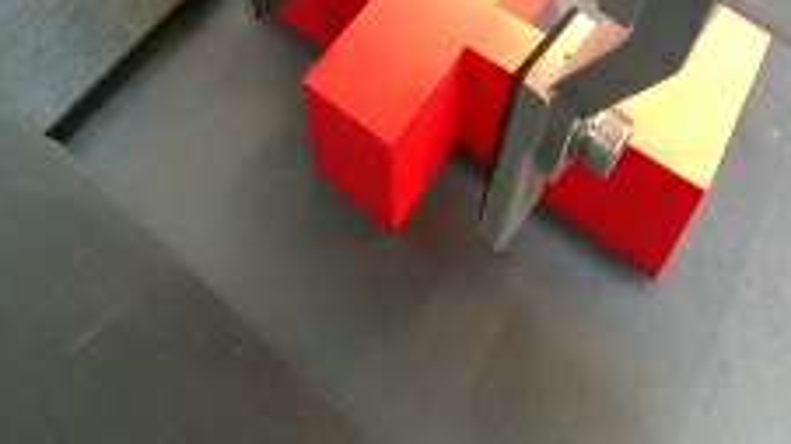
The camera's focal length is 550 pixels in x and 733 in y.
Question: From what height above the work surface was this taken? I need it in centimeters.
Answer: The camera is at 13.3 centimetres.

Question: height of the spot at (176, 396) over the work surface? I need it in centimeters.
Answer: Its height is 3.3 centimetres.

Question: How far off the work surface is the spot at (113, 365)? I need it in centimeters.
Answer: Its height is 3.8 centimetres.

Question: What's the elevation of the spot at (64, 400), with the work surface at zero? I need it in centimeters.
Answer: It's 4.7 centimetres up.

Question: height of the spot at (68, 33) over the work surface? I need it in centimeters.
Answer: Its height is 1.9 centimetres.

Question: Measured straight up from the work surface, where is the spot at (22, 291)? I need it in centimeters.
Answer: Its height is 4.2 centimetres.

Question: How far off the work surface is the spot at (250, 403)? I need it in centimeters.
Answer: Its height is 2.2 centimetres.

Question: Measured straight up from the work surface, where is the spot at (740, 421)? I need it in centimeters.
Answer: It's 0.0 centimetres up.

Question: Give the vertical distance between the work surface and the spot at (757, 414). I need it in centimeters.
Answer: Its height is 0.0 centimetres.

